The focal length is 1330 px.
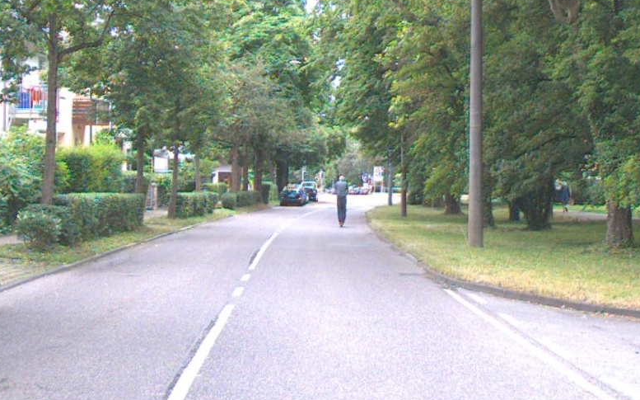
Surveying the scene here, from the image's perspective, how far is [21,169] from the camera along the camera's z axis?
37.3 m

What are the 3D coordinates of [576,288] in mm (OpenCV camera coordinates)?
(3625, 1183, 18722)

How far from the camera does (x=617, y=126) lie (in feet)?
95.8

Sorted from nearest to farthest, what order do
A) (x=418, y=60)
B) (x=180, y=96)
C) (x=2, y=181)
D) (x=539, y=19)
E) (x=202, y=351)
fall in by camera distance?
1. (x=202, y=351)
2. (x=539, y=19)
3. (x=2, y=181)
4. (x=180, y=96)
5. (x=418, y=60)

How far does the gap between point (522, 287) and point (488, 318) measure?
11.9 feet

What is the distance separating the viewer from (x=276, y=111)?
258 ft

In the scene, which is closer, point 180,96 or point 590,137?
point 590,137

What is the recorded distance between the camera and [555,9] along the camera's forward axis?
30249 millimetres

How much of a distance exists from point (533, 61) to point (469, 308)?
56.9ft

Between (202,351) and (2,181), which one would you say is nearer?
(202,351)

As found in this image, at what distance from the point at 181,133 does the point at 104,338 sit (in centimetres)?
3756

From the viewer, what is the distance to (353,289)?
66.7ft

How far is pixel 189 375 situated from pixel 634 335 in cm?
594

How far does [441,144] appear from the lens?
142 feet

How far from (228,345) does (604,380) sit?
378 centimetres

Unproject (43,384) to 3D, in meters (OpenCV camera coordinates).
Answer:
(-2.12, 1.35, 10.25)

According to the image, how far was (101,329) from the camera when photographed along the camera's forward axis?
14.2 metres

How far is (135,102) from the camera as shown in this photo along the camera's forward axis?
1558 inches

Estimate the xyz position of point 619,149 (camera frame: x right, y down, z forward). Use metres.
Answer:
(6.28, -1.01, 27.78)

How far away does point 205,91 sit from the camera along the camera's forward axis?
4112cm

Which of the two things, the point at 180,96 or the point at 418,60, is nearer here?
the point at 180,96

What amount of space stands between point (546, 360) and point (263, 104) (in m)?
65.5

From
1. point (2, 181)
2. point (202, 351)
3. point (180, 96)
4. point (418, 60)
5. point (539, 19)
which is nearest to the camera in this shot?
point (202, 351)
